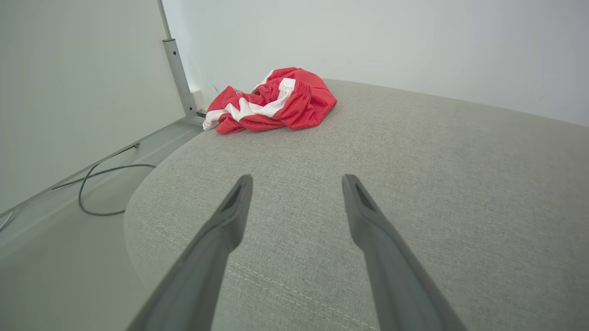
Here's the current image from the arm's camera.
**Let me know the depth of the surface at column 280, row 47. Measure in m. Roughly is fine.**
Around 0.72 meters.

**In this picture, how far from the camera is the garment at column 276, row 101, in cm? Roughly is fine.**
Around 31 centimeters.

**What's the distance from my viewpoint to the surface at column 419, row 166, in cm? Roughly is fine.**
Around 26 centimeters.

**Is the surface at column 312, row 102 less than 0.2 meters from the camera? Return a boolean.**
False

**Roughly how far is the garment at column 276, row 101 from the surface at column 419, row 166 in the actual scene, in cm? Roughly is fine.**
Around 20 centimeters.

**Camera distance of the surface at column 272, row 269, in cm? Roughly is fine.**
Around 19 centimeters.

